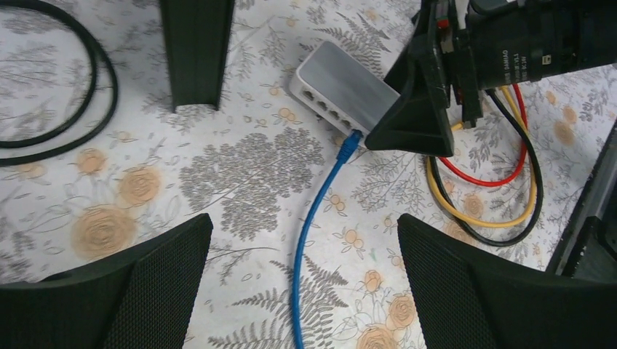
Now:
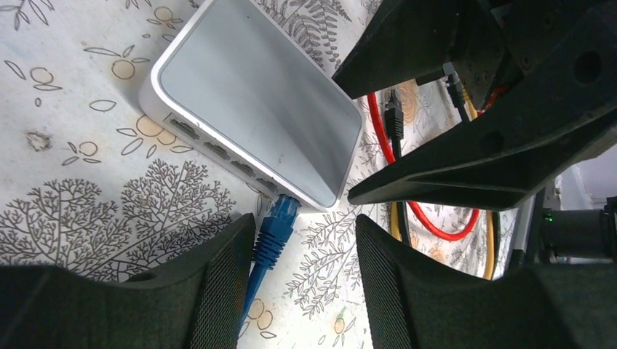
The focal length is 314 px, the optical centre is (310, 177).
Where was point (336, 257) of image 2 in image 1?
[384, 183]
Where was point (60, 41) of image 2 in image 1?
[253, 83]
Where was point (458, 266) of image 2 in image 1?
[500, 211]
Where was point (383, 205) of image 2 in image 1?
[420, 159]
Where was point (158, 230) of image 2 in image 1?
[289, 156]
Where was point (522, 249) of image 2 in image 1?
[596, 215]
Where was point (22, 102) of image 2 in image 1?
[242, 105]
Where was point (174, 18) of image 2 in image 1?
[292, 68]
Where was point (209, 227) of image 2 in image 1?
[310, 157]
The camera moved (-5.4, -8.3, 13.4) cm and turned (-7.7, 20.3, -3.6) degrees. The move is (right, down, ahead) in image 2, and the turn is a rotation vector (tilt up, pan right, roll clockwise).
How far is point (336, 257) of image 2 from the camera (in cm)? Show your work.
Match in image 1: (384, 183)
Lens distortion: small
Without the rotation = (384, 183) rotated by (7.7, -20.3, 3.6) degrees = (272, 142)
Parallax in y = 142 - 257 = -115 px
Pixels from centre = 142 - 177 = -35 px
Depth = (focal length * move down - pixels from centre * move ahead) / parallax = (314 * (-8.3) - (-35) * 13.4) / (-115) = (-2606.2 - (-469)) / (-115) = -2137.2 / (-115) = 18.6 cm
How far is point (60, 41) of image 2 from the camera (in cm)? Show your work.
Match in image 1: (253, 83)
Lens distortion: small
Without the rotation = (253, 83) rotated by (7.7, -20.3, 3.6) degrees = (126, 9)
Parallax in x = 126 - 60 = 66 px
Pixels from centre = 126 - 310 = -184 px
Depth = (focal length * move right - pixels from centre * move ahead) / parallax = (314 * (-5.4) - (-184) * 13.4) / 66 = (-1695.6 - (-2465.6)) / 66 = 770 / 66 = 11.7 cm
